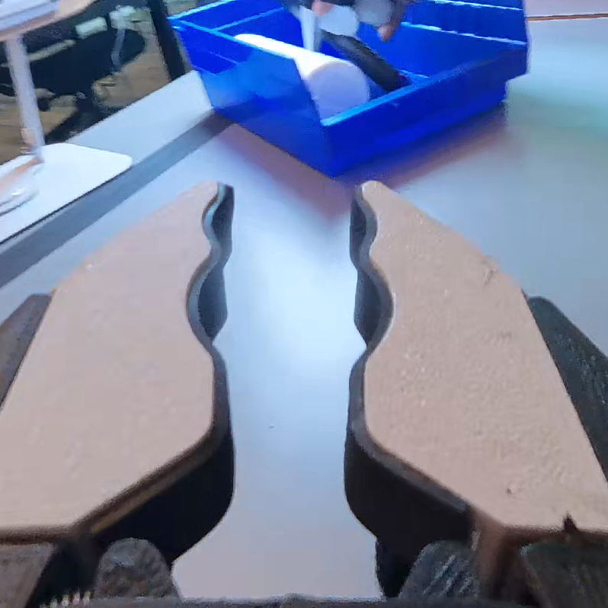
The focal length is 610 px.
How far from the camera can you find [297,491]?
0.264 metres

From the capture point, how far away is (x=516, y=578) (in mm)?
66

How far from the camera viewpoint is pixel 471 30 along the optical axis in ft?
1.745

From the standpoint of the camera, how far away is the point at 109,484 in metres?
0.069

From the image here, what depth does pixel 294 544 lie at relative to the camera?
24.6 cm

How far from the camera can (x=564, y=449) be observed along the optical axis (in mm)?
74

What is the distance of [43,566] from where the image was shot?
0.062m

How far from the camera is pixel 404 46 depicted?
614 millimetres
